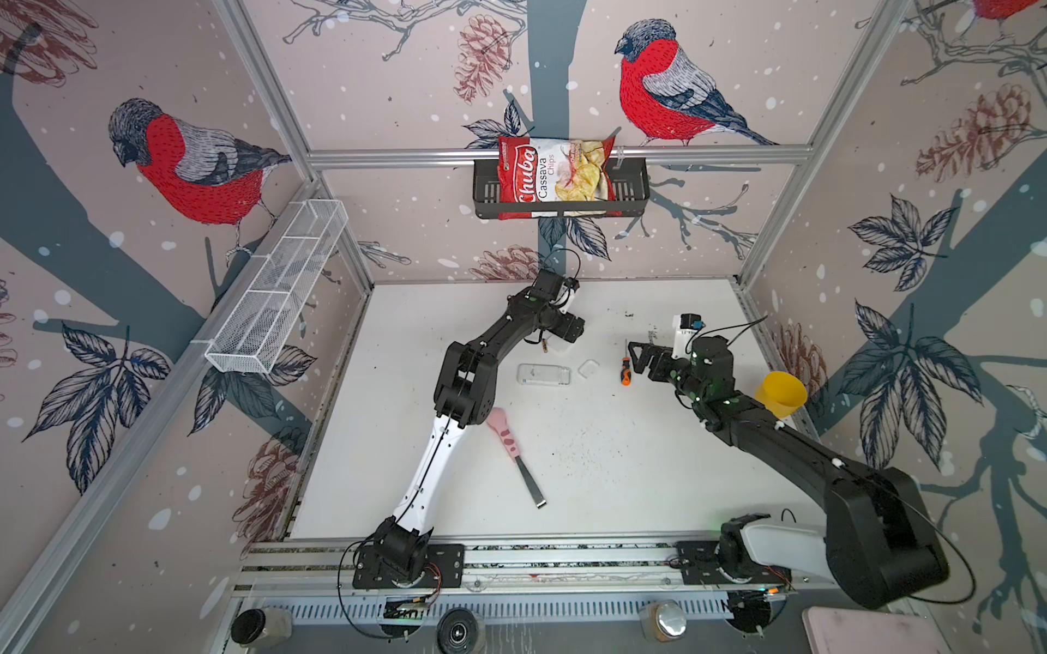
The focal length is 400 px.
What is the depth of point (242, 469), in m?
0.773
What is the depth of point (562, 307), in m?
0.967
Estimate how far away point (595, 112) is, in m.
0.907
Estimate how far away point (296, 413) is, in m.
0.930
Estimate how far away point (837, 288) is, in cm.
88.4
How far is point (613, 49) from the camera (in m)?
0.820
